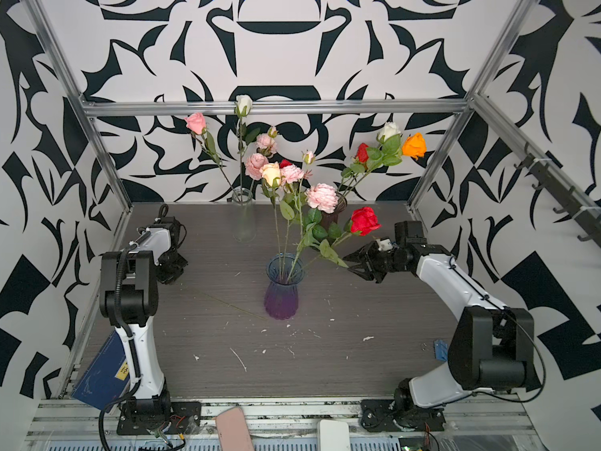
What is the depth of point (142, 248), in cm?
62.1
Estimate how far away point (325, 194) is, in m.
0.692
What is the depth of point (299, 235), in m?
0.769
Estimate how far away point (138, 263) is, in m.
0.575
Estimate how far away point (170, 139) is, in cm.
105.1
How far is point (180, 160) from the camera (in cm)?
113.9
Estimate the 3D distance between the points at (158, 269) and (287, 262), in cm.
40.0
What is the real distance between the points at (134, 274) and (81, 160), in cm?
61.8
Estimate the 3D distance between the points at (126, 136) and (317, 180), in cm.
72.1
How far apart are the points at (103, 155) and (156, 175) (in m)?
0.194
